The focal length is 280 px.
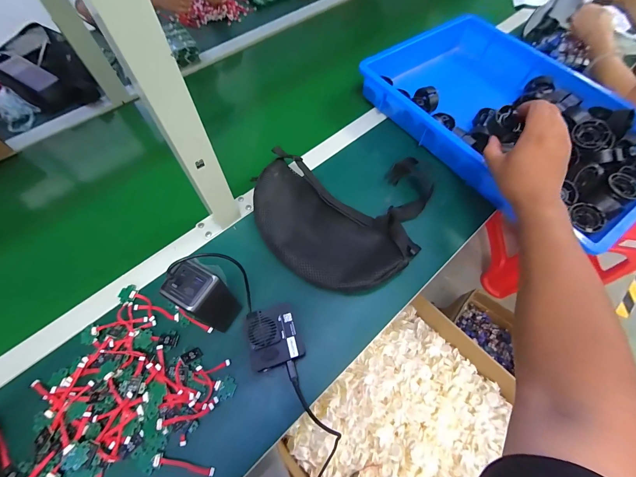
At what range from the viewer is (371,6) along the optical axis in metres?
1.001

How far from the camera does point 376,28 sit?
1067 mm

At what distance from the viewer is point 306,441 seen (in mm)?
712

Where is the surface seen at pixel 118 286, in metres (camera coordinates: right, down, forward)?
(-0.311, 0.075, 0.442)

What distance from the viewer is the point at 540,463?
21.0cm

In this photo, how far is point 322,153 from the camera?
574 mm

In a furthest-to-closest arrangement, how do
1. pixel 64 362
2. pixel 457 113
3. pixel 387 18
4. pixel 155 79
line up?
pixel 387 18 → pixel 457 113 → pixel 64 362 → pixel 155 79

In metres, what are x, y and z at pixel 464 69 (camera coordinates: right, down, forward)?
(0.370, -0.427, 0.717)

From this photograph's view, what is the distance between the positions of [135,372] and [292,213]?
1.039 ft

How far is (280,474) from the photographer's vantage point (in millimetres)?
495

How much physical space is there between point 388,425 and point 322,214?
0.624 meters

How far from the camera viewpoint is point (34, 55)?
667 millimetres

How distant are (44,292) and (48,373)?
98.7cm

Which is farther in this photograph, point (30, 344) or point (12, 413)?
point (30, 344)

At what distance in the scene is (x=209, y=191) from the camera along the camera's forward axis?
407mm

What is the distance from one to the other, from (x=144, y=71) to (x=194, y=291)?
0.712 ft

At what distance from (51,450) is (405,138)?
2.401 feet

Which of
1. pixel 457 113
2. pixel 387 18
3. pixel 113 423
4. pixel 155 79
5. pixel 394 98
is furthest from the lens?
pixel 387 18

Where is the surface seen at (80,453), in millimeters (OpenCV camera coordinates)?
(-279, 252, 333)

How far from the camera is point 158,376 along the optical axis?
37.4cm

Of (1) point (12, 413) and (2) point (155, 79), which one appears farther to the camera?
(1) point (12, 413)

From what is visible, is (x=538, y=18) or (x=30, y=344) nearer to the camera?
(x=30, y=344)

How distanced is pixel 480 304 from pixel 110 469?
110.7 cm
